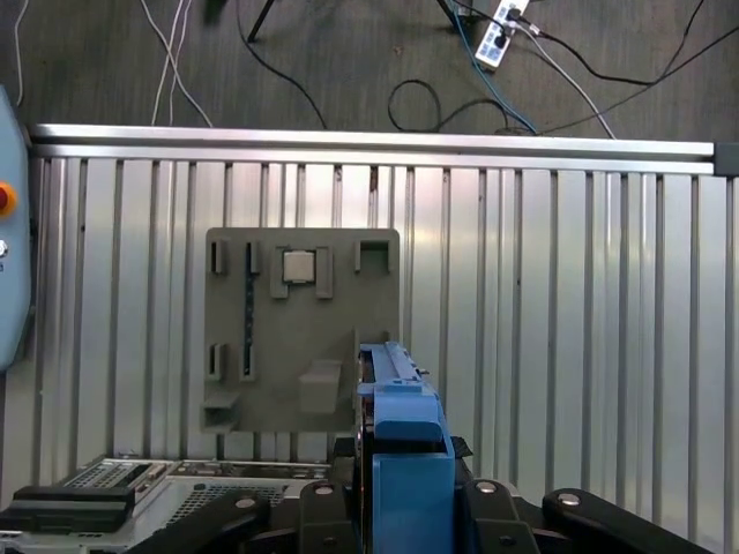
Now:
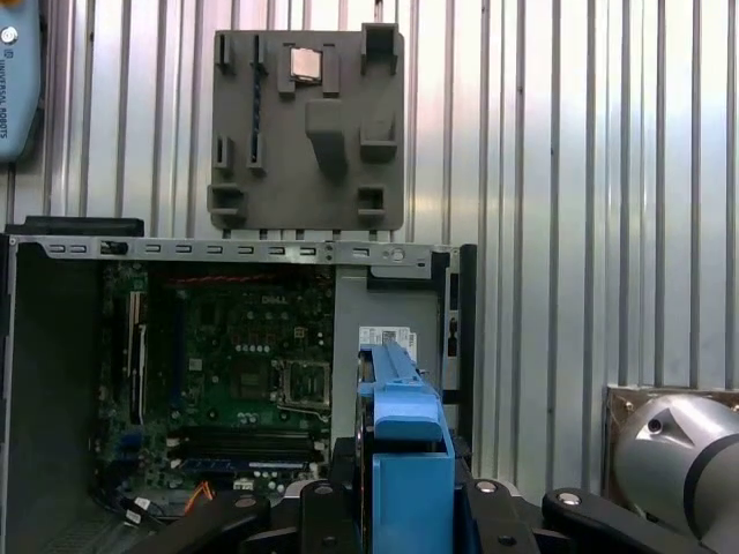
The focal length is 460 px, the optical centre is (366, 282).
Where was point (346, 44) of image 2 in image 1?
[340, 242]
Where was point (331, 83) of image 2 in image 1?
[325, 285]
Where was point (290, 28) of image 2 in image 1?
[282, 222]
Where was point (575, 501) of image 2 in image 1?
on the gripper
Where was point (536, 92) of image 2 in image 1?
[533, 286]
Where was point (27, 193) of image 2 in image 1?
[17, 399]
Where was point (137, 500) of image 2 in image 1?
out of view
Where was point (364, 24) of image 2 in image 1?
[357, 238]
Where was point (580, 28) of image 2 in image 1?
[577, 218]
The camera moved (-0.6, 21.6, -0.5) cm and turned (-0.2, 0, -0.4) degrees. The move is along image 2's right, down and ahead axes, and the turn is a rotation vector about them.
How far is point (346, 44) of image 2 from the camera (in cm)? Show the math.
Match in image 1: (340, 242)
Lens distortion: small
Without the rotation = (340, 242) rotated by (0.2, 0, 0.4) degrees = (340, 240)
Disparity in y = 240 − 44 = 196 px
Pixels from centre = 240 − 282 = -42 px
Depth = (focal length × move down − pixels from centre × move ahead) / disparity = (460 × 21.6 − (-42) × (-0.5)) / 196 = (9936 − 21) / 196 = 9915 / 196 = 50.6 cm
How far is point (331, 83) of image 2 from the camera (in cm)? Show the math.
Match in image 1: (325, 285)
Lens distortion: small
Without the rotation = (325, 285) rotated by (0.2, 0, 0.4) degrees = (325, 283)
Disparity in y = 283 − 83 = 200 px
Pixels from centre = 283 − 282 = 1 px
Depth = (focal length × move down − pixels from centre × move ahead) / disparity = (460 × 21.6 − 1 × (-0.5)) / 200 = (9936 − (-0.5)) / 200 = 9936.5 / 200 = 49.7 cm
